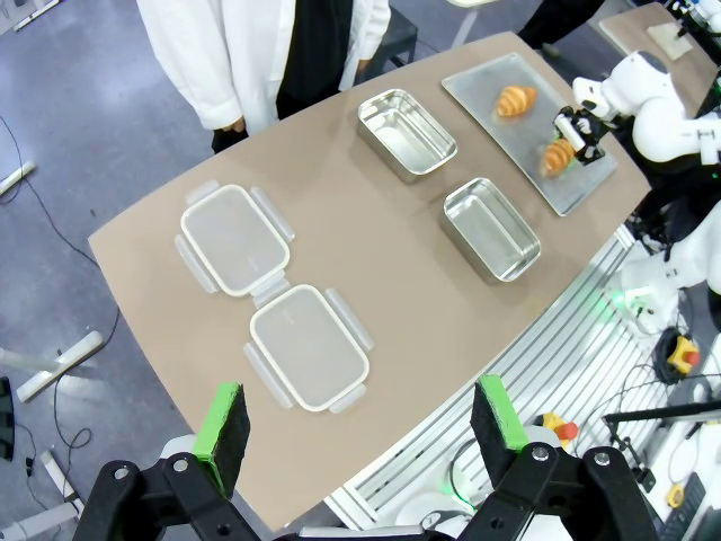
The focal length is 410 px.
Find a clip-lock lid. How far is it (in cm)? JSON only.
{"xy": [227, 228], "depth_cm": 66.9}
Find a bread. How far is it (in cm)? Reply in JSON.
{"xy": [514, 102], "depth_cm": 83.1}
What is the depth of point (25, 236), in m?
1.42
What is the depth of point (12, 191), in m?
1.46
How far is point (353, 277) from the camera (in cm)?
68.4
